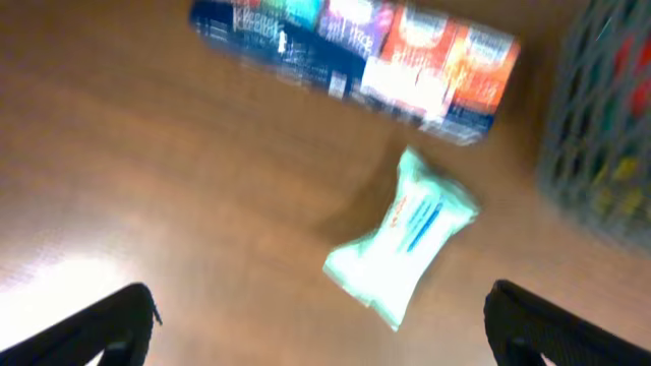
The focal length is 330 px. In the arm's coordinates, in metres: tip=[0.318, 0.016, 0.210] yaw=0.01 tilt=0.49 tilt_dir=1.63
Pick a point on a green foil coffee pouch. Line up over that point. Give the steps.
Green foil coffee pouch: pixel (376, 265)
Going straight down, the gripper lands at: (330, 227)
Gap right in the picture: about 0.040 m
Gap up in the picture: about -0.028 m
Picture right, in the arm's axes = (cos(yaw), sin(yaw)) = (cos(0.01), sin(0.01)) = (1.000, 0.010)
Picture up, in the arm's axes = (-sin(yaw), cos(yaw)) = (-0.010, 1.000)
Move = gap right * picture right + gap up * picture up = 0.040 * (1.000, 0.010) + (-0.028) * (-0.010, 1.000) = (0.040, -0.028) m
Goal = tip + move = (0.318, 0.016) + (0.040, -0.028) = (0.358, -0.012) m
Distance to move = sqrt(0.040^2 + (-0.028)^2) = 0.049 m
Lined up before moving (within 0.02 m)? 0.049 >= 0.02, so no
